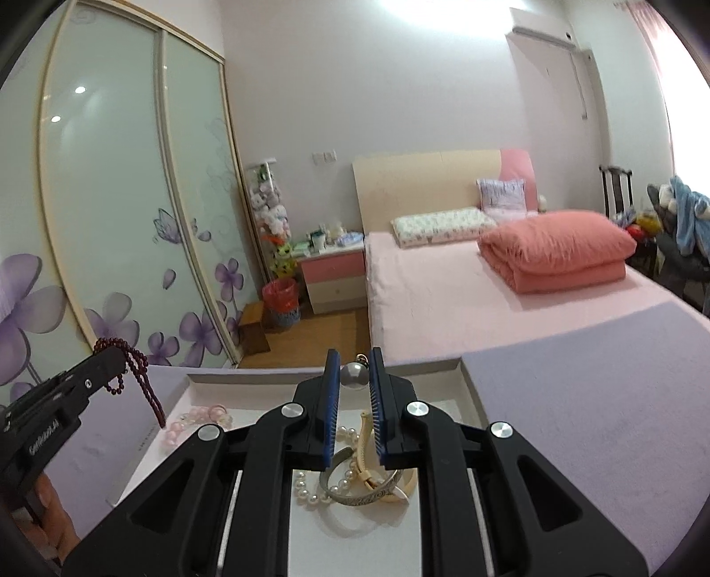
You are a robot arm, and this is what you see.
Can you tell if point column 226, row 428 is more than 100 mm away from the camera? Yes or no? Yes
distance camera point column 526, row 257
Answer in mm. 859
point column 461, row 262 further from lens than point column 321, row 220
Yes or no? No
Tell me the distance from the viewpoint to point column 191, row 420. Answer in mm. 245
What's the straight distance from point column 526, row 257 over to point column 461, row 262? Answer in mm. 465
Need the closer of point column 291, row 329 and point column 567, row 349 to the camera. point column 567, row 349
